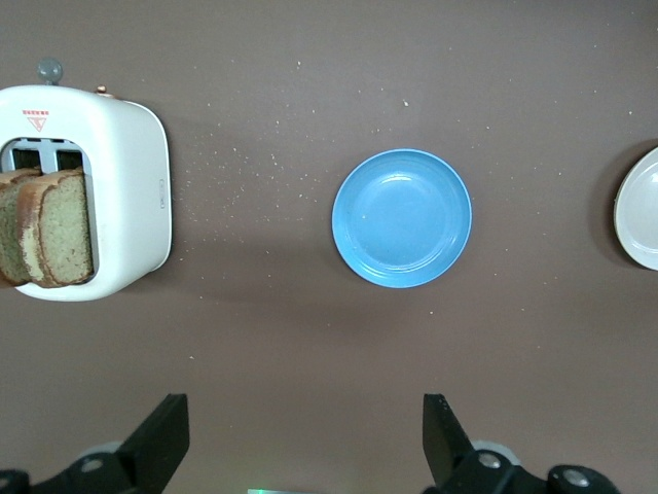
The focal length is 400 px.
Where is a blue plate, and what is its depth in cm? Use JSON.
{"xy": [401, 220], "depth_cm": 58.0}
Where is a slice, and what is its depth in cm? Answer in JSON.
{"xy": [51, 213], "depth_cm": 35.5}
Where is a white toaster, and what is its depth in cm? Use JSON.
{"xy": [56, 128], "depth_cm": 38.5}
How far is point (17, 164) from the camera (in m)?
0.404
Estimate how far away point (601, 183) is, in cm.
58.6
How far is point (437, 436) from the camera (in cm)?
12.7
